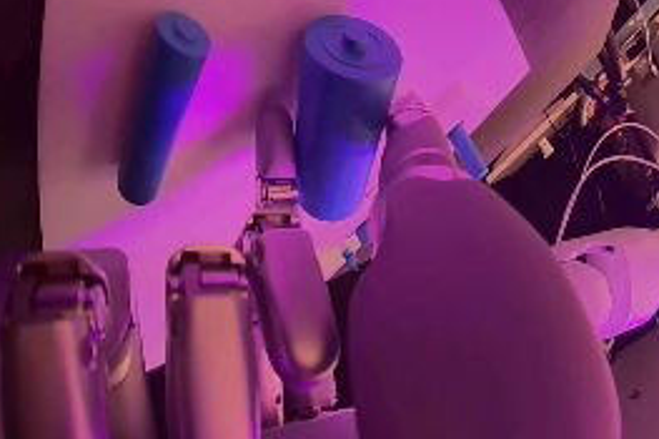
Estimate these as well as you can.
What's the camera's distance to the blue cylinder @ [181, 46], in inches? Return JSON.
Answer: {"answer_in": 2.7}
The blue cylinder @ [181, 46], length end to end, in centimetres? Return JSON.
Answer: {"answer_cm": 4.8}
